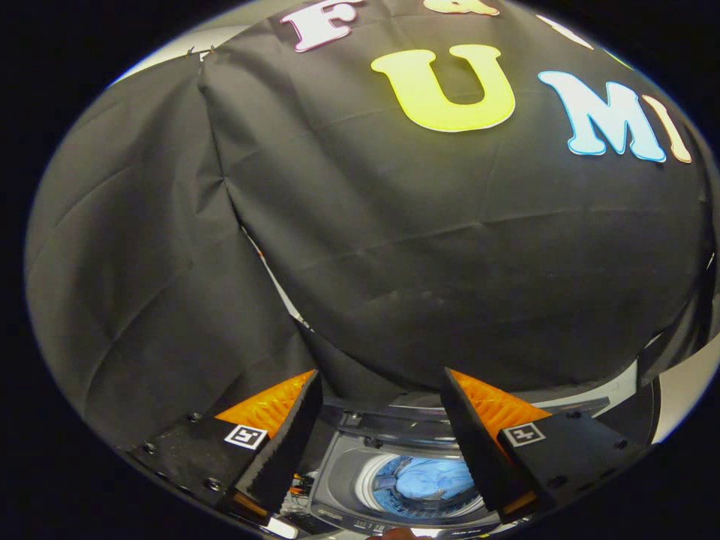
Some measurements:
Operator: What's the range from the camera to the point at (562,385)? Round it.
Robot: approximately 74 centimetres
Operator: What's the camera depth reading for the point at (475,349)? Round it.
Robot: approximately 77 centimetres
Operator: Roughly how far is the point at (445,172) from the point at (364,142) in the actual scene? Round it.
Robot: approximately 21 centimetres
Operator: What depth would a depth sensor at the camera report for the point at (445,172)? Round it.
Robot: approximately 52 centimetres
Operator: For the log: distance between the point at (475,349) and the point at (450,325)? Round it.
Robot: approximately 17 centimetres
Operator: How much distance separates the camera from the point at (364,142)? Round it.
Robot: approximately 52 centimetres
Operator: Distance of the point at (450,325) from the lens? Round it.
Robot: approximately 74 centimetres
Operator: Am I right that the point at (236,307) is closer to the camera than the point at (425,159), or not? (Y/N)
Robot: N
